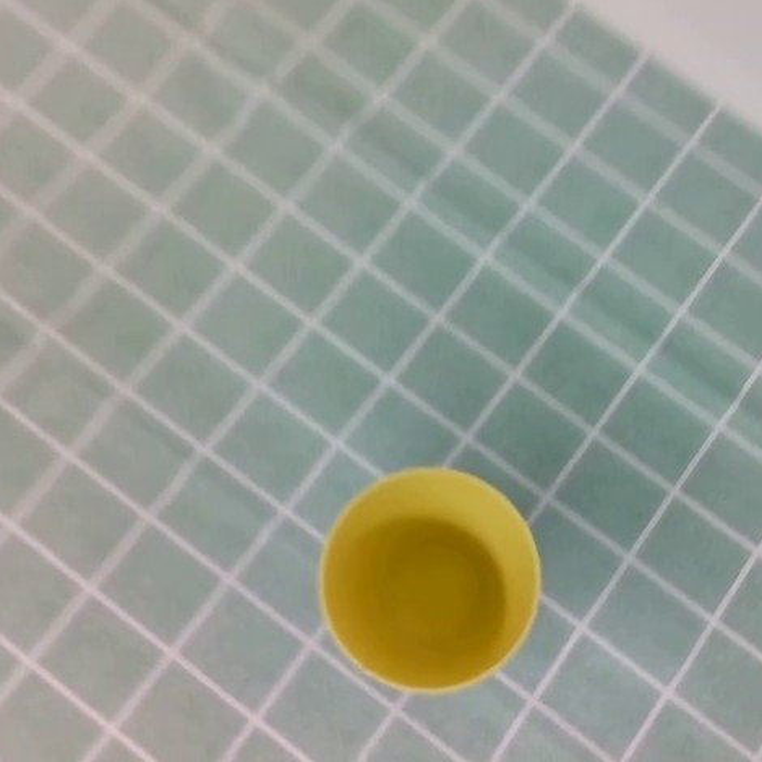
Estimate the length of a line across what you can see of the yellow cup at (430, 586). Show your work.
Real size ≈ 8.3 cm
Edges: (430, 467), (430, 693)
Apparent size = 693 − 467 = 226 px
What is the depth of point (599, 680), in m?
0.453
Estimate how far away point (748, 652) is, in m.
0.462
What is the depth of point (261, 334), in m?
0.484
